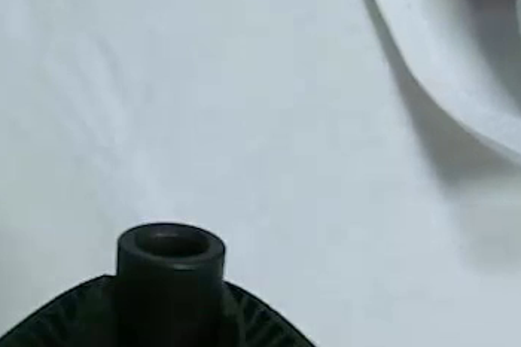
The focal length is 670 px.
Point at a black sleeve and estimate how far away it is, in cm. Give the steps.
Pixel: (170, 262)
Endpoints: (115, 332), (223, 336)
Apparent span = √((223 − 115)² + (336 − 332)²) = 108 px
True span ≈ 2.2 cm
Distance from the camera = focal length × true span / apparent span = 670 × 2.2 / 108 = 13.6 cm
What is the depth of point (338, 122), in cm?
24.2
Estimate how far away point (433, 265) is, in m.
0.237
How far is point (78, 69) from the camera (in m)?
0.242
